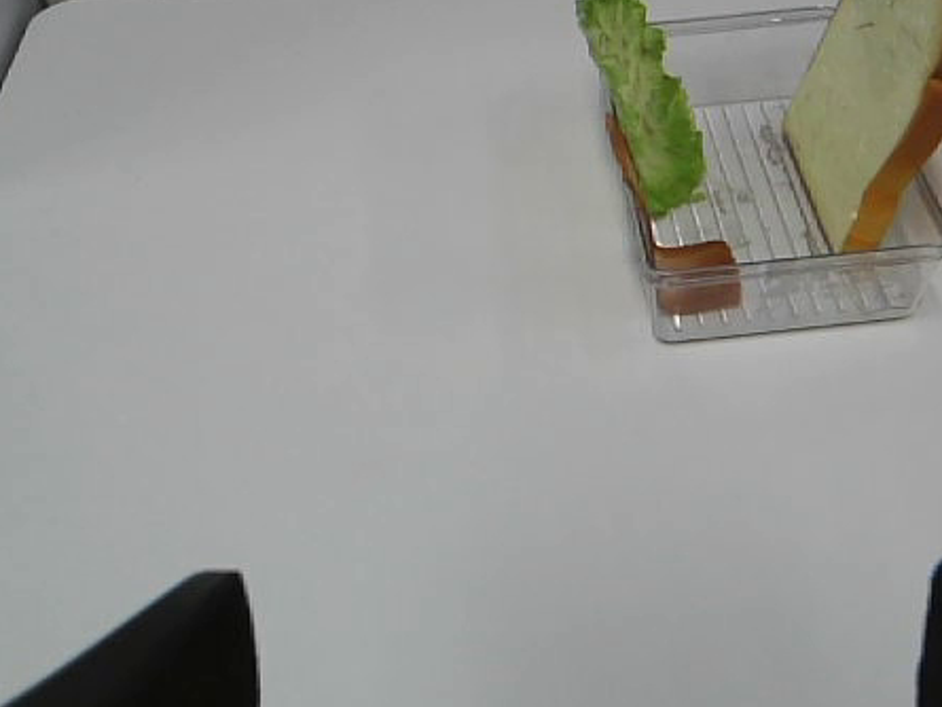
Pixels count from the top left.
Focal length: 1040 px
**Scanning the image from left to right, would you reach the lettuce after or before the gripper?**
after

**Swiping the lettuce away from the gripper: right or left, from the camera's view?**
right

